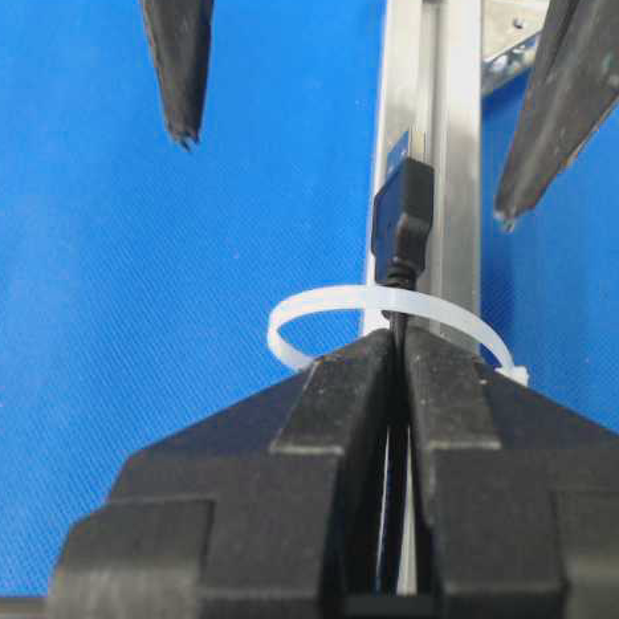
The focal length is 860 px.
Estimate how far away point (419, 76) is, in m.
0.254
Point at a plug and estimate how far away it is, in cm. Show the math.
Location: (402, 215)
Edges: (398, 286), (406, 156)
Size in pixels = √((406 − 398)² + (286 − 156)²) = 130 px
True size ≈ 2.3 cm
Distance from the camera = focal length × true size / size in pixels = 860 × 2.3 / 130 = 15.2 cm
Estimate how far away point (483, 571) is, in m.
0.076
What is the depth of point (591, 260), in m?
0.260
